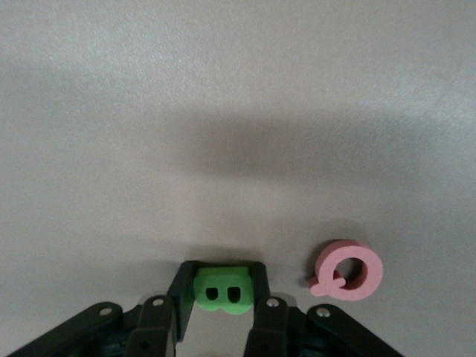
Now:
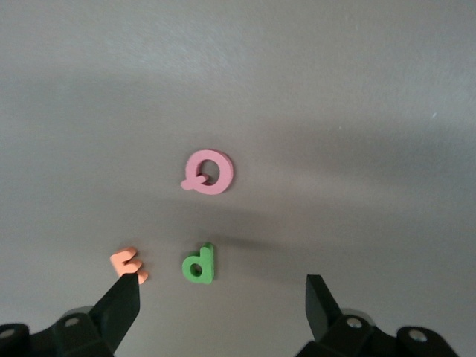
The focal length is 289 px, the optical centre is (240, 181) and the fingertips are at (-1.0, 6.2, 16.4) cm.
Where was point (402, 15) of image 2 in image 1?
out of view
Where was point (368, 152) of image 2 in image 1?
out of view
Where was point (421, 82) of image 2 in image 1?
out of view
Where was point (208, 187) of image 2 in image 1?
[349, 291]
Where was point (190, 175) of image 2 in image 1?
[325, 279]
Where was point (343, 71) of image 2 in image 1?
out of view
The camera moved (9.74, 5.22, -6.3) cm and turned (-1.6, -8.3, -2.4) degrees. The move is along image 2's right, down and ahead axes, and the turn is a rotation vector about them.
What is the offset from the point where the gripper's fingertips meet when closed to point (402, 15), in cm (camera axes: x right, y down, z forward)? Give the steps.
In image 1: out of view, so can't triangulate
Estimated depth ≈ 16.4 cm
Right of the camera = (x - centre x) × depth / focal length = (402 - 240) × 16.4 / 289 = 9.2 cm
Down from the camera = (y - centre y) × depth / focal length = (15 - 181) × 16.4 / 289 = -9.4 cm
From the fingertips = (right, down, depth) - fingertips = (9.2, -9.4, 16.4) - (-1.0, 6.2, 16.4) = (10.2, -15.6, 0.0) cm
Would closing now pinch that exact spot? no
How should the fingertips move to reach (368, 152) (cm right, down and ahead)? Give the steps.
In image 1: out of view, so can't triangulate
Estimated depth ≈ 18.7 cm
Right of the camera = (x - centre x) × depth / focal length = (368 - 240) × 18.7 / 289 = 8.3 cm
Down from the camera = (y - centre y) × depth / focal length = (152 - 181) × 18.7 / 289 = -1.9 cm
From the fingertips = (right, down, depth) - fingertips = (8.3, -1.9, 18.7) - (-1.0, 6.2, 16.4) = (9.3, -8.1, 2.3) cm
Would closing now pinch that exact spot? no
